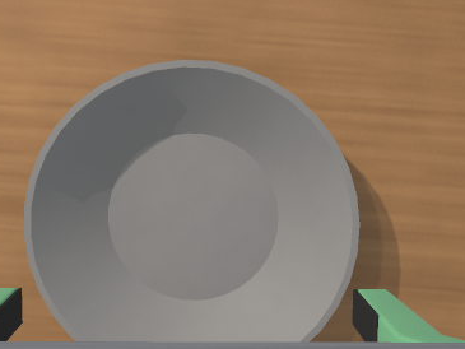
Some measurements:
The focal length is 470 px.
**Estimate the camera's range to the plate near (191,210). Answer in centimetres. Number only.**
21.7

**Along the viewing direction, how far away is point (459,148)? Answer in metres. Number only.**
0.220

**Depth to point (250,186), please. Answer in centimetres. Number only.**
21.6

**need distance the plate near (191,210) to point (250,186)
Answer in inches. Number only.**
1.2

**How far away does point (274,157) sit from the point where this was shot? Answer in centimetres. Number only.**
21.0

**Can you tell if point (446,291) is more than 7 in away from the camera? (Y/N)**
Y

